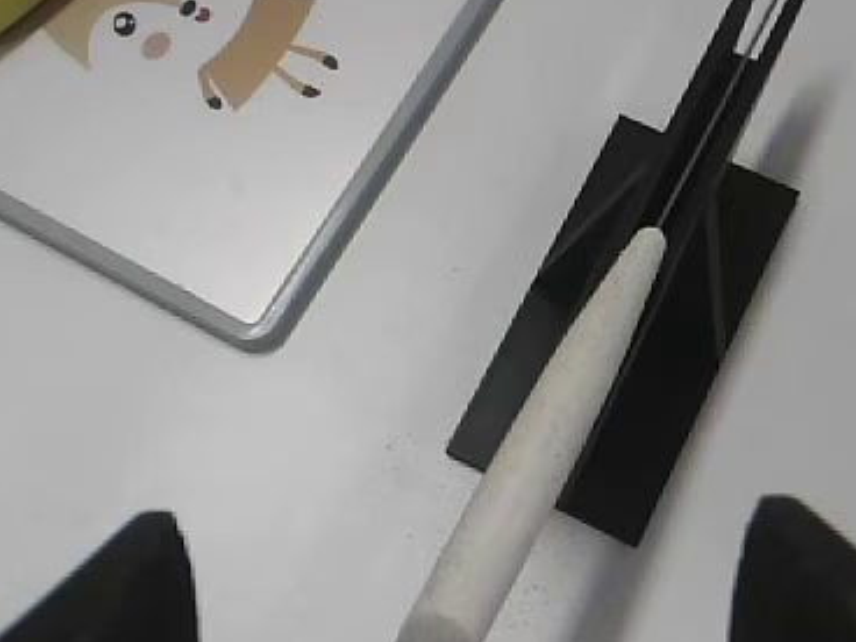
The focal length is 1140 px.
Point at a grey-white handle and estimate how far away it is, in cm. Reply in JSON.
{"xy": [471, 580], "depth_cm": 26.2}
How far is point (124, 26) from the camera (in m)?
0.47
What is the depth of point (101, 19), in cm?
47.5
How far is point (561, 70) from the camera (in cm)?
47.3
